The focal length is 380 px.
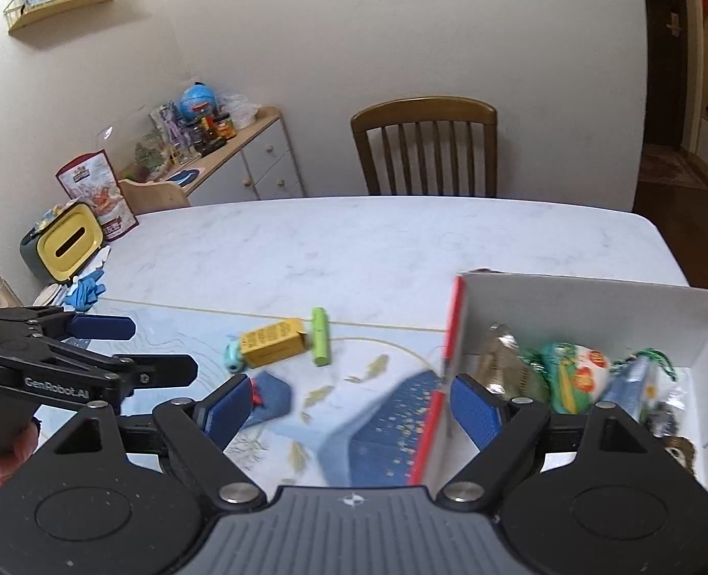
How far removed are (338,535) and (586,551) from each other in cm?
3.7

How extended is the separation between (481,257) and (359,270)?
0.17 meters

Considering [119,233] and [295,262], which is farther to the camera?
[119,233]

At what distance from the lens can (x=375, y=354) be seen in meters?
0.42

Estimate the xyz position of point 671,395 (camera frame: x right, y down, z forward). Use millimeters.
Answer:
(277, 94, 238)

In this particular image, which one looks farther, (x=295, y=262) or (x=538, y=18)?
(x=538, y=18)

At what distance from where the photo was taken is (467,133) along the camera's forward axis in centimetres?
107.4

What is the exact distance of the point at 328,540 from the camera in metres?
0.05

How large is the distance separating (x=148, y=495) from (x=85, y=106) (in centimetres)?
123.7

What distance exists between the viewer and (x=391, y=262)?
537 millimetres

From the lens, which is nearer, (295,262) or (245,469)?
(245,469)

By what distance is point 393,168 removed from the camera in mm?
1240

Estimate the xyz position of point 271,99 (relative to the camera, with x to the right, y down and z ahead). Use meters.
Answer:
(-0.302, -0.687, 1.259)

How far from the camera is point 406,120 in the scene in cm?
109.3

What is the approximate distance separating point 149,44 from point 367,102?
834 mm

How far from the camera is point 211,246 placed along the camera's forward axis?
0.69 meters

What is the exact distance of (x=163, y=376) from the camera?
18.9 cm

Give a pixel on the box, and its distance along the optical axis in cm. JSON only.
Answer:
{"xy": [586, 306], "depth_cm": 30.2}
